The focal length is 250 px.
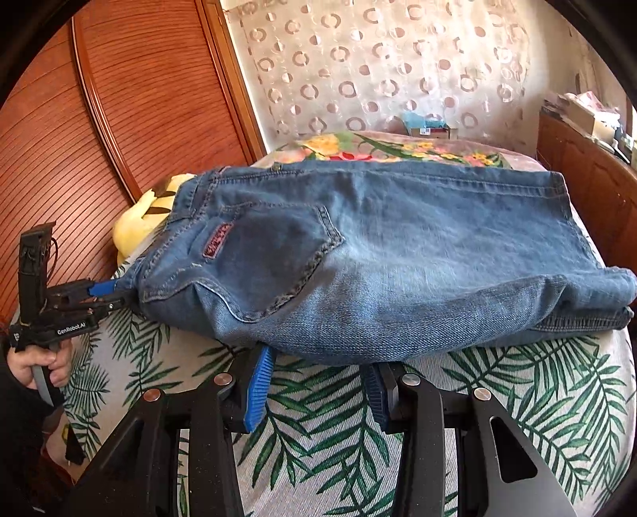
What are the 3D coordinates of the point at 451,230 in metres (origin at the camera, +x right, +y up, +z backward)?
(0.120, 0.036, -0.194)

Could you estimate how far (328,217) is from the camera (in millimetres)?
209

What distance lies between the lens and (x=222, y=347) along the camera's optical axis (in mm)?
179

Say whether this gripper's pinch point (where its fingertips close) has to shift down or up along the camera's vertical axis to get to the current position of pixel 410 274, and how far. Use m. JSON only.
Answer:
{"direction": "up", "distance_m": 0.034}

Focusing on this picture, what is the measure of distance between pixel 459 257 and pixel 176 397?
19.9 cm

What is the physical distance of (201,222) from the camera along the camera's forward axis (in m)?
0.27

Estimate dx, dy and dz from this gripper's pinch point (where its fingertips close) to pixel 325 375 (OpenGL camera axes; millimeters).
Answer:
(5, -31, -18)

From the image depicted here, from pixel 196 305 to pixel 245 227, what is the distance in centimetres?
9.5

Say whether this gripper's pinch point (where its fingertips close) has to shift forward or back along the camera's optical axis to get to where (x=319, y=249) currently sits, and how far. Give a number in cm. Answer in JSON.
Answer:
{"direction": "forward", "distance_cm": 4.2}

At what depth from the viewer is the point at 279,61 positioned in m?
1.45

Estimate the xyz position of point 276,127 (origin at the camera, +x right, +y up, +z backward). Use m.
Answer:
(-0.367, 1.306, -1.947)

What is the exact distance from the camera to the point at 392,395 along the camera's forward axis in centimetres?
7.3

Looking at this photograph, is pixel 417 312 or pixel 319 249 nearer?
pixel 417 312

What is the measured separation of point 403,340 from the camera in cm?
9.8

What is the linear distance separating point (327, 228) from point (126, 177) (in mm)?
840

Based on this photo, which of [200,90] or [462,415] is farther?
[200,90]

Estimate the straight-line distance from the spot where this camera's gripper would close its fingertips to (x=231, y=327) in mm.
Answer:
57

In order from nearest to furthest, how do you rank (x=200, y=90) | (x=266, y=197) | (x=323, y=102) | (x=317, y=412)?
(x=317, y=412) < (x=266, y=197) < (x=200, y=90) < (x=323, y=102)

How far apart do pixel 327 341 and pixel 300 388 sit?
6.0 centimetres

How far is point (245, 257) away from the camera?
204 mm

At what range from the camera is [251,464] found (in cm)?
11.0

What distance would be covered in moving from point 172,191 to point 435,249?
711 millimetres

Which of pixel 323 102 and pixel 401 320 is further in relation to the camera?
pixel 323 102

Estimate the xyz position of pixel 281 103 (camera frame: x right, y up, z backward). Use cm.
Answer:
(-30.3, 144.0, -175.3)

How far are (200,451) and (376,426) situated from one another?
106mm

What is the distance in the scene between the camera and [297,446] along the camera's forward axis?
0.12 m

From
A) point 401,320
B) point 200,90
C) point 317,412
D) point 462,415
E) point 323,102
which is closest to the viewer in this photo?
point 462,415
